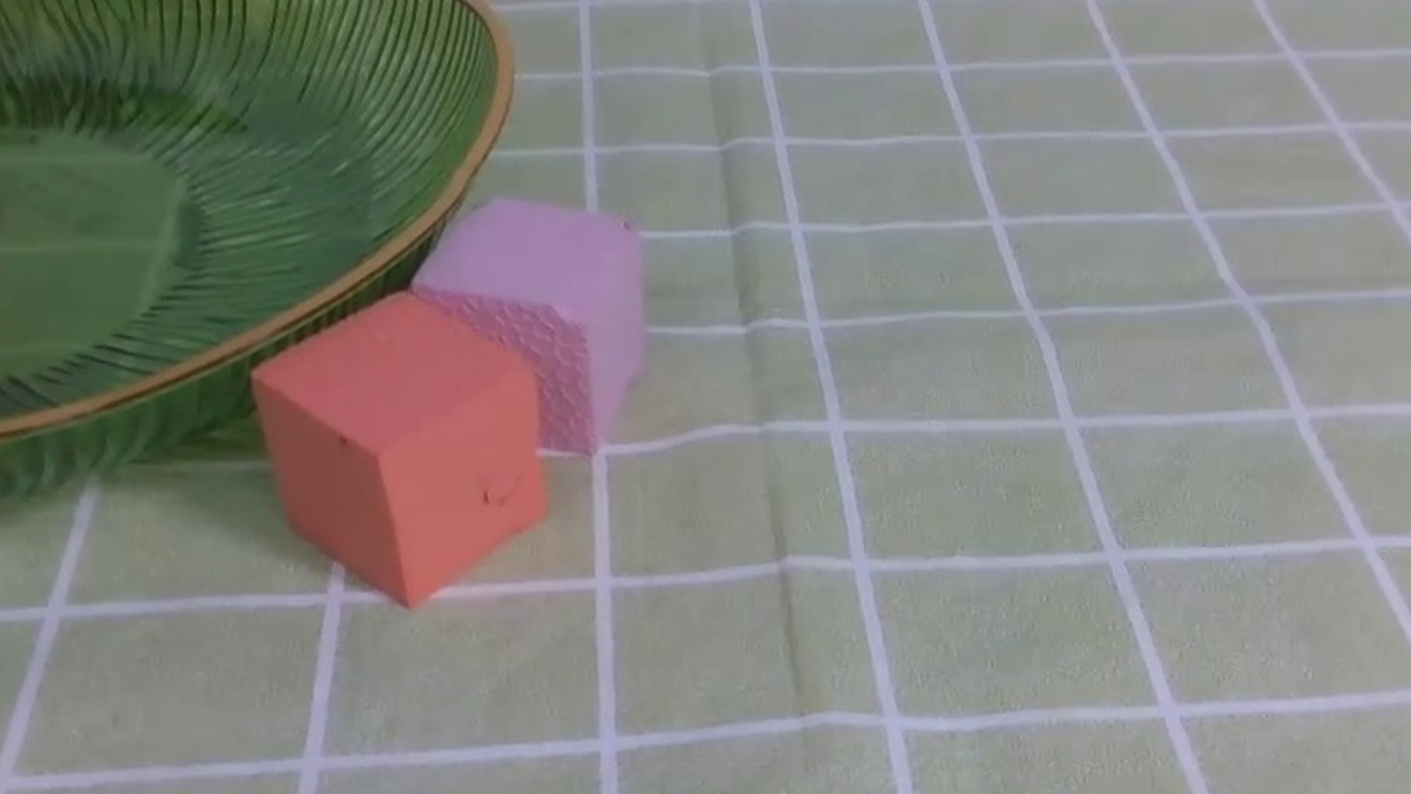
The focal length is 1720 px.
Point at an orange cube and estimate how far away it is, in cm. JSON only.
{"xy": [397, 401], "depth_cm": 31.5}
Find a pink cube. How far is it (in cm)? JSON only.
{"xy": [532, 268], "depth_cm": 34.7}
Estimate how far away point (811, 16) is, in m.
0.530
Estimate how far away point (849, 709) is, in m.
0.314
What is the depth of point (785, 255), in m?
0.429
